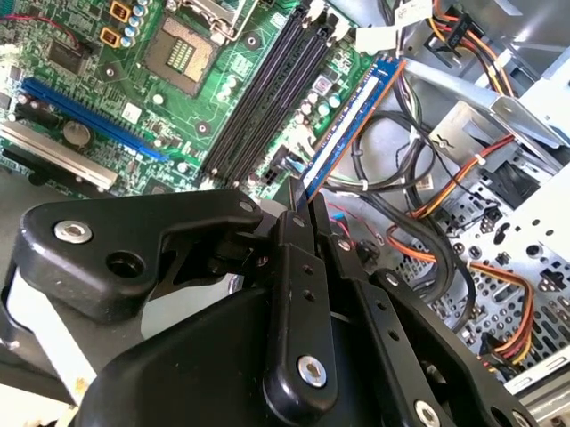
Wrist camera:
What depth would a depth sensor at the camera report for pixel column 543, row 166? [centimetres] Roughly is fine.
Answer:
23 cm.
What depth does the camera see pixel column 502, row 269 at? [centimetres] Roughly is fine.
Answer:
25 cm.
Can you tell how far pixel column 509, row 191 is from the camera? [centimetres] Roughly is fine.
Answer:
26 cm.
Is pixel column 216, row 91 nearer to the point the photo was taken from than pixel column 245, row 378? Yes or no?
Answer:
No.
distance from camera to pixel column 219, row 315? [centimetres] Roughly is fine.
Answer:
7 cm.
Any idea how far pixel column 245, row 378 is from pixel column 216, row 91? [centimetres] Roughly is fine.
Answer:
24 cm.
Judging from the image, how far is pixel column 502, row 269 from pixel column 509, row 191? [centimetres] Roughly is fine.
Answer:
6 cm.
